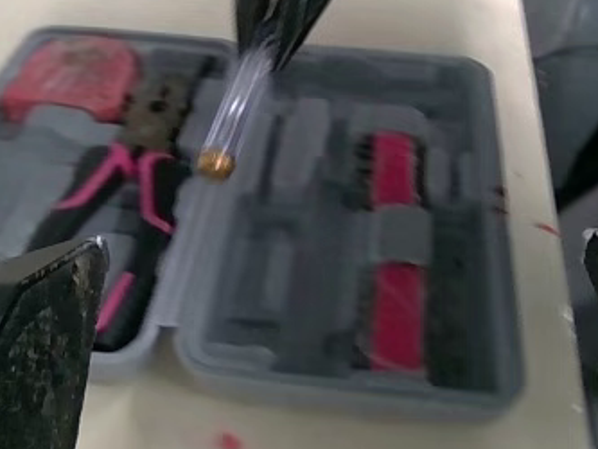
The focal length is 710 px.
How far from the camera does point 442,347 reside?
243mm

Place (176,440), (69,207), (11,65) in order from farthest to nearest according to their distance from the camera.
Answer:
1. (11,65)
2. (69,207)
3. (176,440)

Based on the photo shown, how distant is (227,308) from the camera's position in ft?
0.81

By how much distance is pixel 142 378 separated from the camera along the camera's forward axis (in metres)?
0.24

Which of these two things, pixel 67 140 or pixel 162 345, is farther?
pixel 67 140

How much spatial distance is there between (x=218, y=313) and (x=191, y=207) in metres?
0.05

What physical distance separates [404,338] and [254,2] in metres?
0.13

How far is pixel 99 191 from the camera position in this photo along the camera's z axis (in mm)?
285

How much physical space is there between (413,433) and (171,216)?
12.0 centimetres

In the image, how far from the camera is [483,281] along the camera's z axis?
25.9 cm

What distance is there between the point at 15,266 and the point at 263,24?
0.621ft

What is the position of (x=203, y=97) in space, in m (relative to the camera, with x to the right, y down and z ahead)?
(-0.044, -0.058, 0.327)

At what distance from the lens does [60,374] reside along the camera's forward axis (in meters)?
0.08

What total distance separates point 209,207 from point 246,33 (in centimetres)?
6.8

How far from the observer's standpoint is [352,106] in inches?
12.95

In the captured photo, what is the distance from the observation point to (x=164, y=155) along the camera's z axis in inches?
11.73

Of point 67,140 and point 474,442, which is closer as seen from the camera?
point 474,442

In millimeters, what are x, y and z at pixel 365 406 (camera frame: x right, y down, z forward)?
(21, 57, 225)

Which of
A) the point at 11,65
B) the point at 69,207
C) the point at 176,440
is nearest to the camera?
the point at 176,440

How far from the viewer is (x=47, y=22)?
1.283 feet

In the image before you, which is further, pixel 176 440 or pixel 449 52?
pixel 449 52

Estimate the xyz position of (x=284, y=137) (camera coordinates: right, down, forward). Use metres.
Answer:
(-0.006, -0.038, 0.312)

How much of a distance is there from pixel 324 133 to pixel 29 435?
0.25 m
